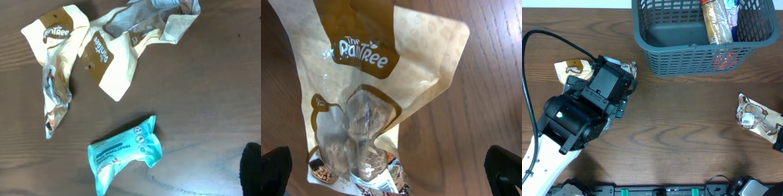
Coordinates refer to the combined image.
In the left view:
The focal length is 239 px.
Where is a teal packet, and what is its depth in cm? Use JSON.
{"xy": [123, 152], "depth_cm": 33.5}
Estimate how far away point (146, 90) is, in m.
0.388
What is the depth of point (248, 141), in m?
0.328
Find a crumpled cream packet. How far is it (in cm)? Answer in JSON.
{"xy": [54, 53], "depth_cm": 40.0}
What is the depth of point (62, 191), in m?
0.412
